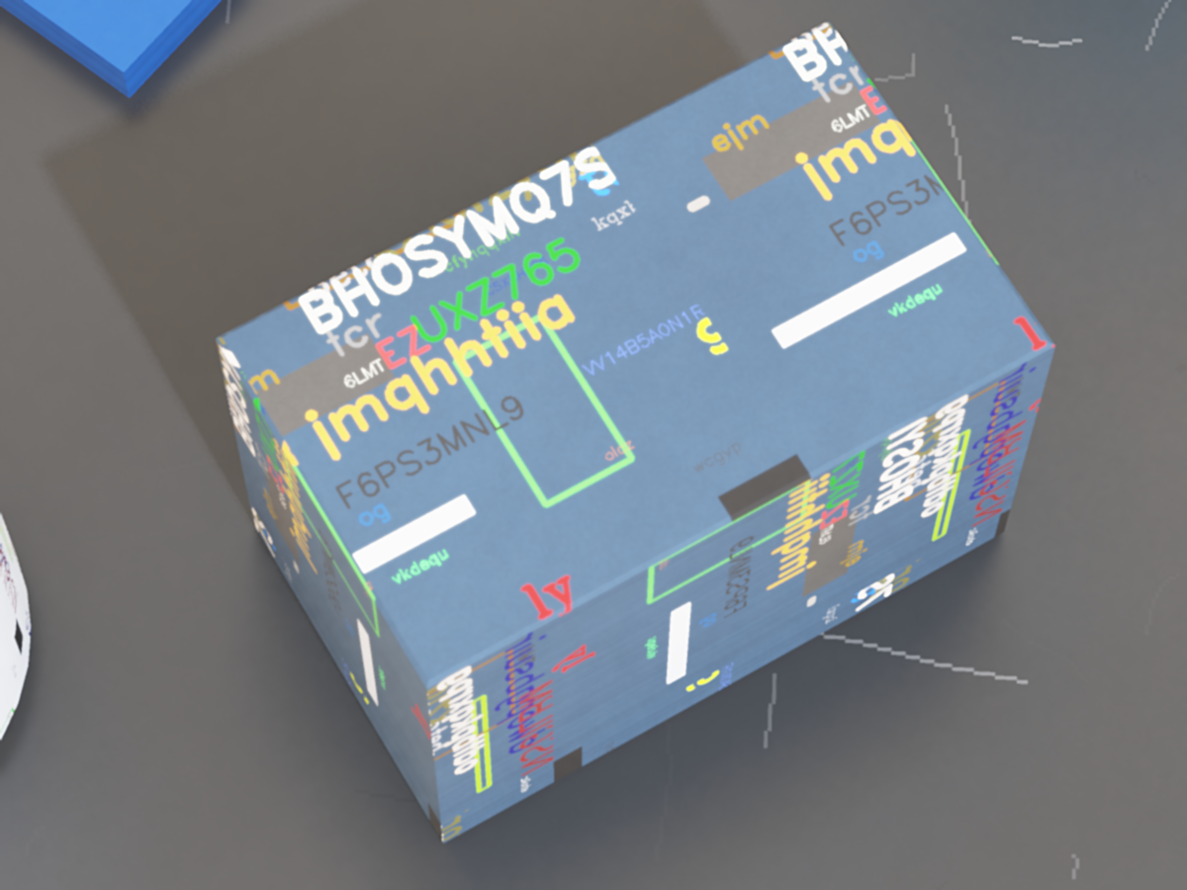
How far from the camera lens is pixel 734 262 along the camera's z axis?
23.45 inches

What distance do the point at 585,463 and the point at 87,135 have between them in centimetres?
15.5

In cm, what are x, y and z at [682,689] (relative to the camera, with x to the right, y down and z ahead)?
(1.5, 4.1, 63.8)

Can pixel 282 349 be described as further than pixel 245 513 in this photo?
No

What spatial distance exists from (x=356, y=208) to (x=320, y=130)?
1.7 centimetres

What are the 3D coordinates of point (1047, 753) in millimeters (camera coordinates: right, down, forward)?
(77, 52, 647)

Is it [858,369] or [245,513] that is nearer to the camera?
[858,369]

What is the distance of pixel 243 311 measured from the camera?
679 mm

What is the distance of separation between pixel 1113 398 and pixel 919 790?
82 millimetres

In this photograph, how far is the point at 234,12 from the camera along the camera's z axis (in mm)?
703

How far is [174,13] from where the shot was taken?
692 millimetres

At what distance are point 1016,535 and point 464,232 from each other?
124 mm

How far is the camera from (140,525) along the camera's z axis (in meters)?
0.663

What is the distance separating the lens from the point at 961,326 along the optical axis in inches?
23.29

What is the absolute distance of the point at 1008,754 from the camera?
647 millimetres

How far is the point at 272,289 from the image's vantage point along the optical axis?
0.681 m

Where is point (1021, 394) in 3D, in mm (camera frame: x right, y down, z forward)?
(68, -8, 602)

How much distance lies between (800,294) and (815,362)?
1.2cm

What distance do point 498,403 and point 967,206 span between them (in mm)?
136

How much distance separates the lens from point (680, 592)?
1.950ft

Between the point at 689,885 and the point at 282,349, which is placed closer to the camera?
the point at 282,349
